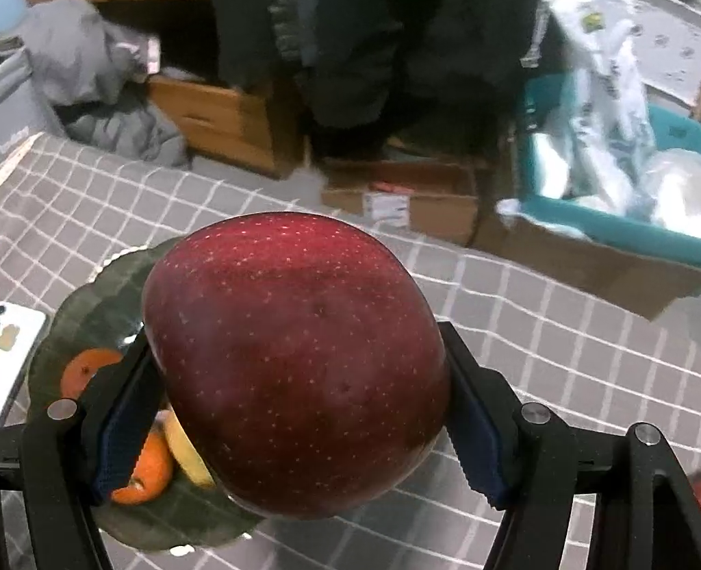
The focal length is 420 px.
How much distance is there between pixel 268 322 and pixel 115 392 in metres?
0.04

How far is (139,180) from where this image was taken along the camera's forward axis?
0.39 meters

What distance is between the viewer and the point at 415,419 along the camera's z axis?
8.5 cm

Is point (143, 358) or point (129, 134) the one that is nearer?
point (143, 358)

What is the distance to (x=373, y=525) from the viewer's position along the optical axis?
0.23 metres

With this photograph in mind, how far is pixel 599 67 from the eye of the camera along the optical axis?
0.37m

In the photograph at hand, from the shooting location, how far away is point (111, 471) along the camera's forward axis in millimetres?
67

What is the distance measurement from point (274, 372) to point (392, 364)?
2.3 cm

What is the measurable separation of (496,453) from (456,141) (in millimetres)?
810

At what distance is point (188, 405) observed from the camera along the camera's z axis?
7.7 cm

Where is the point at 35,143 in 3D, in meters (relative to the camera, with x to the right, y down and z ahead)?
(-0.421, -0.177, 0.426)

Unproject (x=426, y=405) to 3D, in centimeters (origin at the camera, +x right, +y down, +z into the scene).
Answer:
(1.7, 2.6, 8.8)

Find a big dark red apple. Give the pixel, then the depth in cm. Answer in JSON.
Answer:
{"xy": [296, 366], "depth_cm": 7.5}

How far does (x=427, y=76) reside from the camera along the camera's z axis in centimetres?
54.8

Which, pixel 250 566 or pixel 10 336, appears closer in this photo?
pixel 250 566

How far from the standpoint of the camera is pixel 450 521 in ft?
0.79

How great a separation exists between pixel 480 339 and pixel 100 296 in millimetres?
305

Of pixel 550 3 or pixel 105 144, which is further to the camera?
pixel 105 144
